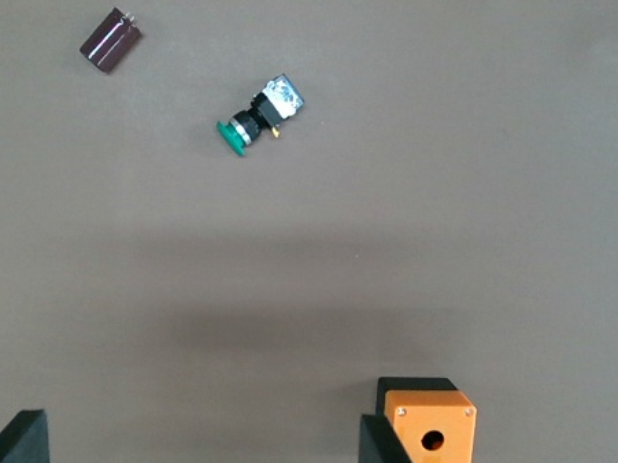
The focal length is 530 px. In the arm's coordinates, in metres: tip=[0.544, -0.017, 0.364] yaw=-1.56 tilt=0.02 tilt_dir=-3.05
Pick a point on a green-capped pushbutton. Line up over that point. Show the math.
Green-capped pushbutton: at (229, 133)
Spot straight below the gripper: (228, 243)
Gap right in the image ≈ 0.004 m
Gap up in the image ≈ 0.106 m
Image right, in the arm's axes = (cos(yaw), sin(yaw)) = (cos(-1.56), sin(-1.56)) = (0.011, -1.000)
Image up, in the arm's axes = (-sin(yaw), cos(yaw)) = (1.000, 0.011)
Move = gap right · image right + gap up · image up = 0.004 · (0.011, -1.000) + 0.106 · (1.000, 0.011) = (0.106, -0.003) m
Goal = tip + move = (0.544, -0.017) + (0.106, -0.003) = (0.650, -0.020) m
Distance to move = √(0.106² + (-0.003)²) = 0.106 m
Lined up before the move (within 0.02 m)? 0.106 ≥ 0.02, so no
